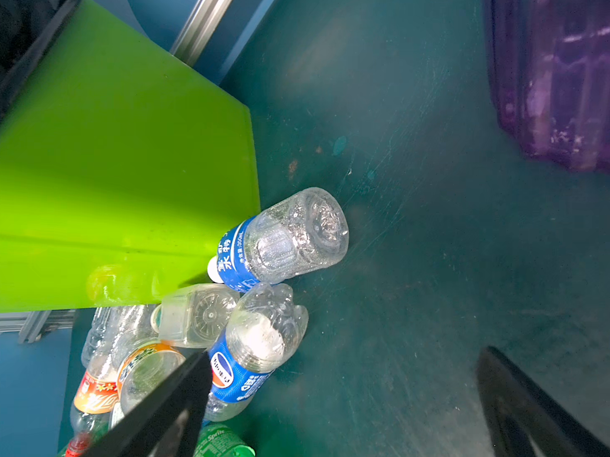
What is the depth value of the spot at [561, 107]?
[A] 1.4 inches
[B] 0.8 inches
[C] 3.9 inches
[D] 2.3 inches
C
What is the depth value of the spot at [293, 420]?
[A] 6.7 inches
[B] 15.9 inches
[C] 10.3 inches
C
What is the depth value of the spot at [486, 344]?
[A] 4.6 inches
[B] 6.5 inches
B
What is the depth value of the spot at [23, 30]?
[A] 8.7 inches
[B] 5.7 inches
A
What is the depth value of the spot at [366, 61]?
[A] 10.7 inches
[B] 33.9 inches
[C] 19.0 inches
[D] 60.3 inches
A
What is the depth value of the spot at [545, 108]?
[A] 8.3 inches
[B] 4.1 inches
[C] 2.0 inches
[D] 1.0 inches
B
